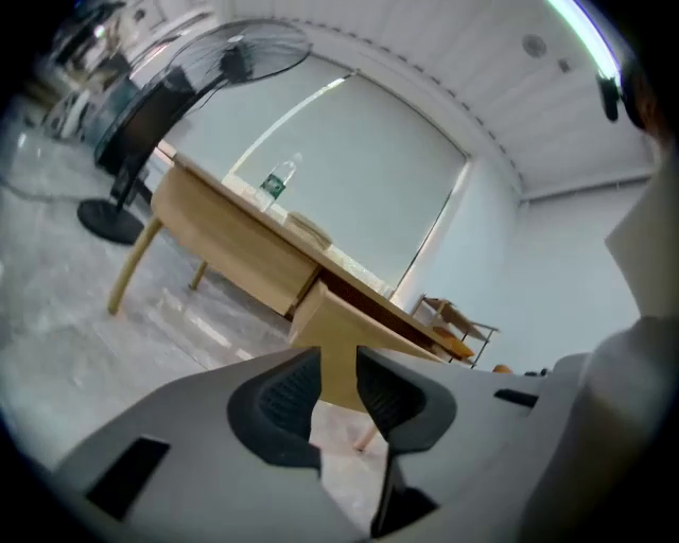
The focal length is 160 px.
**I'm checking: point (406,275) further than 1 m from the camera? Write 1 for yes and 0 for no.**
1

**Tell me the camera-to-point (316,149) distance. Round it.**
~1.3 m

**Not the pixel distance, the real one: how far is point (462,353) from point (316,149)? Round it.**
~2.2 m

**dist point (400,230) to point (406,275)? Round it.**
~0.4 m

